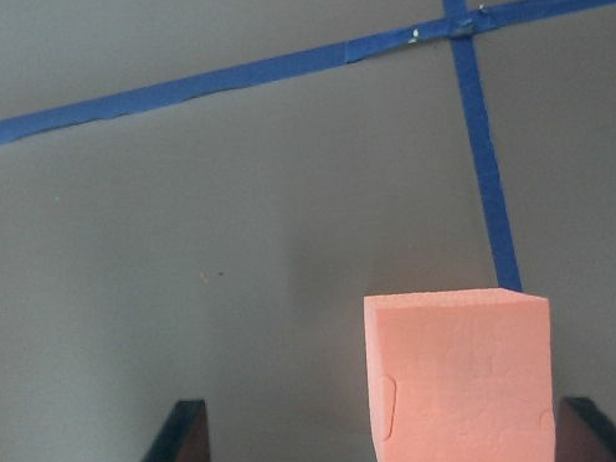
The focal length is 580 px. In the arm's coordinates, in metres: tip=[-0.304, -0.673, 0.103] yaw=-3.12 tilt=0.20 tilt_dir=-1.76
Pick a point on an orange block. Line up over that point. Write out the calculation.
Orange block: pixel (460, 383)
Going straight down, the gripper lands at: (371, 389)
Error right in the image: about 0.029 m
Error up in the image: about 0.002 m
Image right, in the arm's axes = (cos(yaw), sin(yaw)) = (cos(-3.12), sin(-3.12)) = (-1.000, -0.022)
Image up, in the arm's axes = (-sin(yaw), cos(yaw)) = (0.022, -1.000)
Move = error right * image right + error up * image up = 0.029 * (-1.000, -0.022) + 0.002 * (0.022, -1.000) = (-0.029, -0.003) m
Goal = tip + move = (-0.304, -0.673) + (-0.029, -0.003) = (-0.333, -0.676) m
Length of the move = sqrt((-0.029)^2 + (-0.003)^2) = 0.029 m
Lined up already (within 0.02 m)? 0.029 >= 0.02, so no
